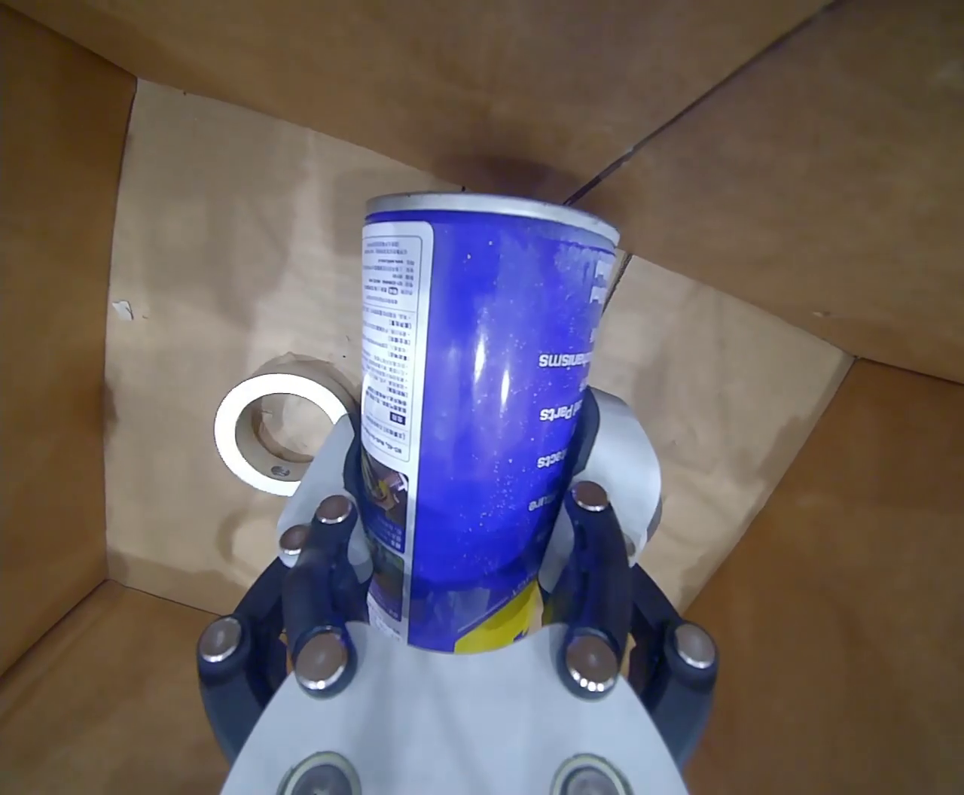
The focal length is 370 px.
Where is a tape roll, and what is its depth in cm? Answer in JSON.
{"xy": [309, 379], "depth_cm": 13.4}
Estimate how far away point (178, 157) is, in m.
0.115
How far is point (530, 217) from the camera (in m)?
0.066
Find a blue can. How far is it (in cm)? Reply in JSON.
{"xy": [483, 299], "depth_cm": 6.9}
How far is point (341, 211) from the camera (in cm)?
12.4
